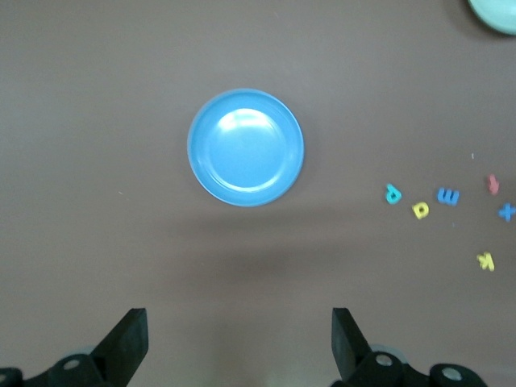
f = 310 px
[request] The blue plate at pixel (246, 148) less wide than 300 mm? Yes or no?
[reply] yes
